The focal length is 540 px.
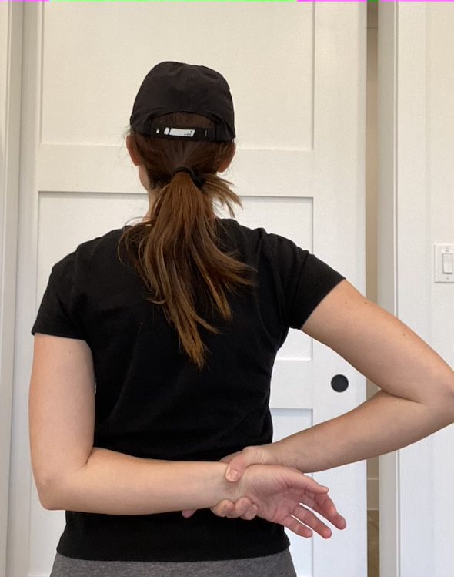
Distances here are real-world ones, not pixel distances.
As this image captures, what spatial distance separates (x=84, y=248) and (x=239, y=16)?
4.29 ft

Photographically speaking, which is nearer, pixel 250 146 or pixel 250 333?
pixel 250 333

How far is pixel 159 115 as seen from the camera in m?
0.69

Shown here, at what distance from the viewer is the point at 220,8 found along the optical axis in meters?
1.70

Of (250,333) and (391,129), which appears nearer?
(250,333)

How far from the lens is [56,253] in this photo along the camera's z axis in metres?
1.67

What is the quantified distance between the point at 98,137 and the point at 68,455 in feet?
4.12

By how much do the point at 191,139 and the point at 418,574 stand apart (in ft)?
4.59

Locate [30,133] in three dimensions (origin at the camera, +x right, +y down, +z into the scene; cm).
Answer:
(-61, -48, 168)

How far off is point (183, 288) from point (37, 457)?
10.6 inches

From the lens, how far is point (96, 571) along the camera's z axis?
25.1 inches

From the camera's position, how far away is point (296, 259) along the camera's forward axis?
2.24 feet

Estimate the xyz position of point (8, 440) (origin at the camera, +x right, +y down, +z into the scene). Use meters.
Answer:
(-0.64, 0.45, 1.60)

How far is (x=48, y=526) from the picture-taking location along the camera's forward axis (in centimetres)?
163

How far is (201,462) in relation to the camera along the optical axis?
631mm

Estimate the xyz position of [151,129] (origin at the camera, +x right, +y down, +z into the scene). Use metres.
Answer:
(-0.10, -0.20, 0.69)

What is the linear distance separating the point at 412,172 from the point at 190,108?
3.43 feet

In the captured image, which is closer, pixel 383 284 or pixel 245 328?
pixel 245 328

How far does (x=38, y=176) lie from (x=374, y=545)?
191 centimetres

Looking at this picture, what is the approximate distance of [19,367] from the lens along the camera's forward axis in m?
1.63

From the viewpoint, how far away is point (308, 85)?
5.57 feet
